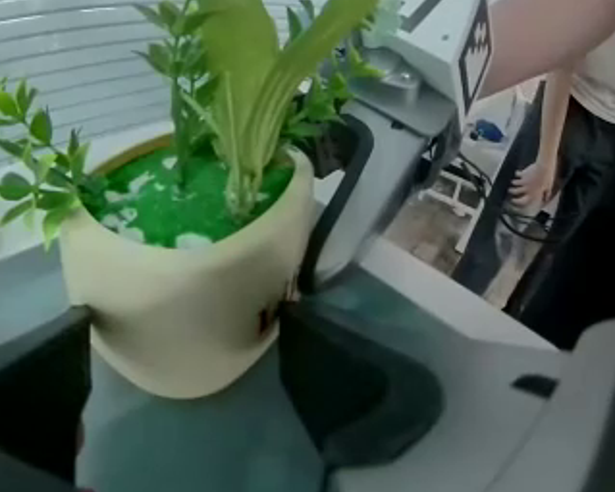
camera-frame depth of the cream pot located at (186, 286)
72 mm.
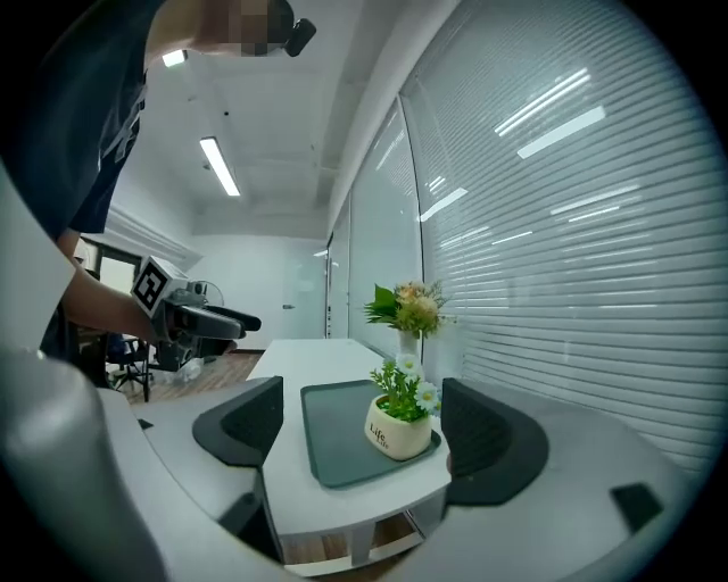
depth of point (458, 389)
65 mm.
